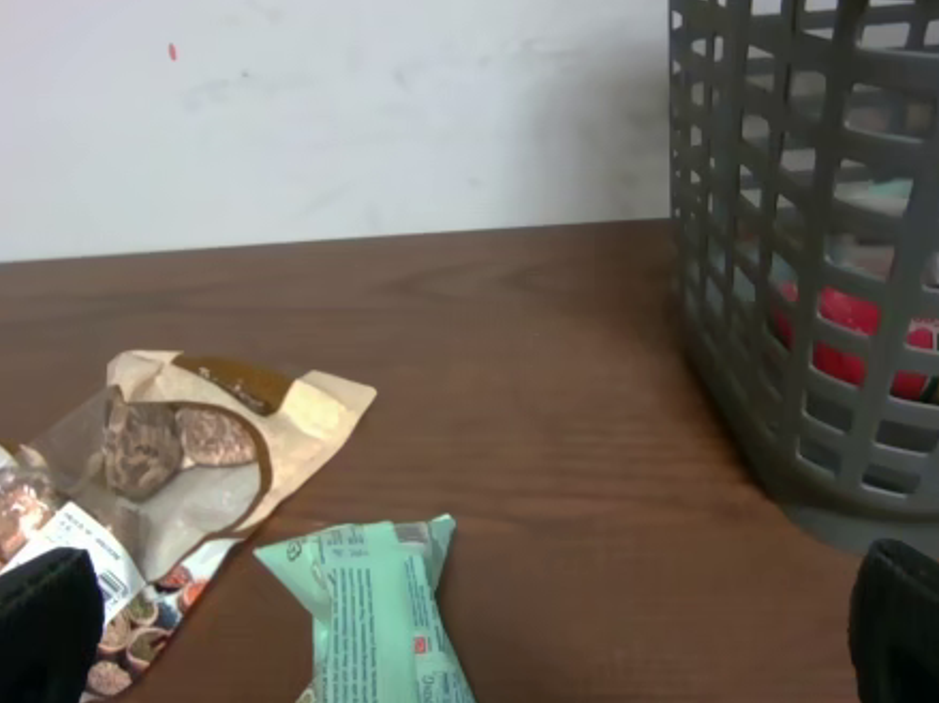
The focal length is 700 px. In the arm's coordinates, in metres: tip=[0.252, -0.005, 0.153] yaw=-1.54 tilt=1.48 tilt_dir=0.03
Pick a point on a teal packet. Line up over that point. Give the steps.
Teal packet: at (379, 622)
Going straight down, the gripper lands: below the image
Offset right in the image ≈ -0.024 m
Offset up in the image ≈ 0.087 m
Image right, in the arm's axes = (cos(yaw), sin(yaw)) = (cos(-1.54), sin(-1.54)) = (0.031, -1.000)
Image up, in the arm's axes = (-sin(yaw), cos(yaw)) = (1.000, 0.031)
Move = offset right * image right + offset up * image up = -0.024 * (0.031, -1.000) + 0.087 * (1.000, 0.031) = (0.086, 0.027) m
New position = tip + move = (0.252, -0.005) + (0.086, 0.027) = (0.338, 0.022) m
Distance to move = sqrt(0.086^2 + 0.027^2) = 0.090 m
Lined up already (within 0.02 m)? 0.090 >= 0.02, so no
